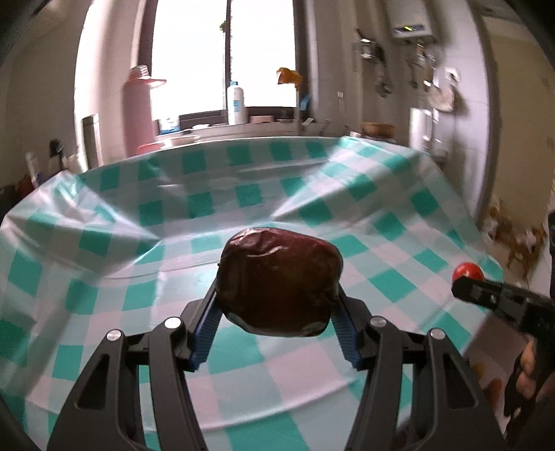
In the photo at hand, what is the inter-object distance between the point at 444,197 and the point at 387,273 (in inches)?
10.37

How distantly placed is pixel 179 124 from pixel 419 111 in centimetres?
131.9

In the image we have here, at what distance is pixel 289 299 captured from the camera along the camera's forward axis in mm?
82

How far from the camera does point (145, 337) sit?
0.07 m

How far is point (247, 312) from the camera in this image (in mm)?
83

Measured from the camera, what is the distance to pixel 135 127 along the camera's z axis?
536 mm

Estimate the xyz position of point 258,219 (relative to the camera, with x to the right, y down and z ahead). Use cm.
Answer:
(-4.1, -2.0, 45.3)

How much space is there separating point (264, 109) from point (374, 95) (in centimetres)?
72.3

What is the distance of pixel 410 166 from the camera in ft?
1.33

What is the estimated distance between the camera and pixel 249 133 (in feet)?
3.56

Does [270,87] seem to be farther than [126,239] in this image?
Yes

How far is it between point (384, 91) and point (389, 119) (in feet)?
0.64

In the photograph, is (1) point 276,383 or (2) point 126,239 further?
(2) point 126,239

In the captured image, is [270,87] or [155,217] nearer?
[155,217]

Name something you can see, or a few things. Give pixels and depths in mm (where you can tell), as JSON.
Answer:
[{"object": "teal-and-white checked plastic cloth", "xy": [243, 194], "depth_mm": 476}, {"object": "tomato", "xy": [467, 271]}, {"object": "pink thermos", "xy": [139, 111], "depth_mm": 519}, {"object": "white bottle", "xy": [235, 104], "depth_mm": 987}, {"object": "wrinkled dark-red jujube", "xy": [279, 281], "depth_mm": 83}, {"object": "steel flask", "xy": [91, 139]}]

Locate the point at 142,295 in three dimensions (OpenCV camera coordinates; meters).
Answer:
(-0.191, 0.095, 0.248)

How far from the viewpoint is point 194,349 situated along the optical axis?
0.213ft

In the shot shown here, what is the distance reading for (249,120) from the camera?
3.599ft
